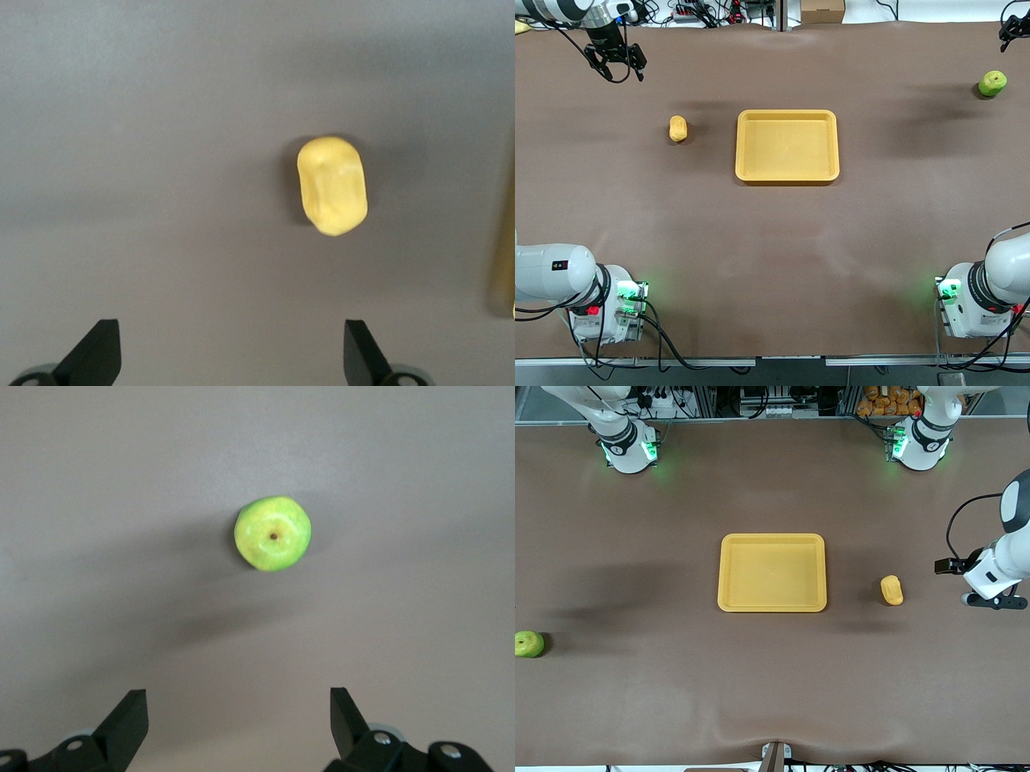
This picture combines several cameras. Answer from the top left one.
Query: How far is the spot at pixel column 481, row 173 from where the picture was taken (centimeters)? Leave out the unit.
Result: 36.1
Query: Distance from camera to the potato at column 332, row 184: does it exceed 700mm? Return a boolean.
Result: false
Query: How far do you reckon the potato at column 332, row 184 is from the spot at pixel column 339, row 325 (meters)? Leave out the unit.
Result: 0.195
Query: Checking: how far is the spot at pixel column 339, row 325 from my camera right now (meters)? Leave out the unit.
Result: 0.423
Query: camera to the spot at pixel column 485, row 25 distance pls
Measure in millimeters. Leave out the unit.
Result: 314
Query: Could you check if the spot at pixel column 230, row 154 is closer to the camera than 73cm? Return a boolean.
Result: true
